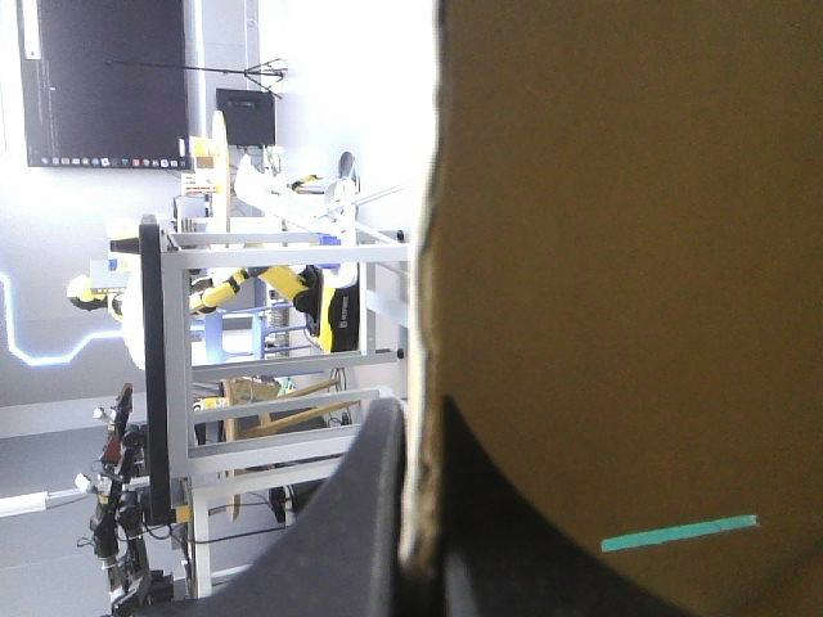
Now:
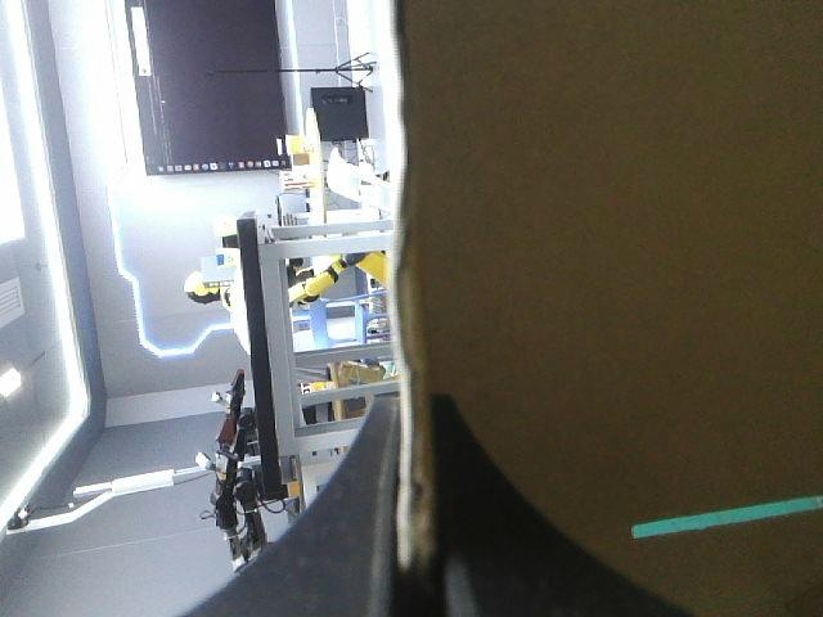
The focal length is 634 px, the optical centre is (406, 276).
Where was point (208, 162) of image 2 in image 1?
[99, 157]
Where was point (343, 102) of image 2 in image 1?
[251, 106]
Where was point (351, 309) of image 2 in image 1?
[249, 321]
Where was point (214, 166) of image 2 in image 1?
[105, 162]
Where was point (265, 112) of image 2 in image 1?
[166, 110]
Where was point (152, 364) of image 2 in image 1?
[20, 373]
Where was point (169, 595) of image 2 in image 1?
out of view
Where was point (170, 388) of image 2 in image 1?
[41, 399]
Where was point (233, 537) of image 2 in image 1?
[112, 566]
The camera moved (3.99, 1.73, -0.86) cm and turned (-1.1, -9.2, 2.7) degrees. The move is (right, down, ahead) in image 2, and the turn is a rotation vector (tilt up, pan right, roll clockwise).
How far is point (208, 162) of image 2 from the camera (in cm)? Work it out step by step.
Match in image 1: (99, 157)
Lens distortion: small
Without the rotation = (99, 157) rotated by (1.1, 9.2, -2.7) degrees = (211, 164)
Shift in x = 211 - 208 = 3 px, too small to triangulate
Estimated depth ≈ 539.1 cm
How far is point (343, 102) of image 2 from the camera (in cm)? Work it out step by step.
Match in image 1: (251, 106)
Lens distortion: small
Without the rotation = (251, 106) rotated by (1.1, 9.2, -2.7) degrees = (347, 103)
Shift in x = 347 - 343 = 4 px, too small to triangulate
Estimated depth ≈ 543.6 cm
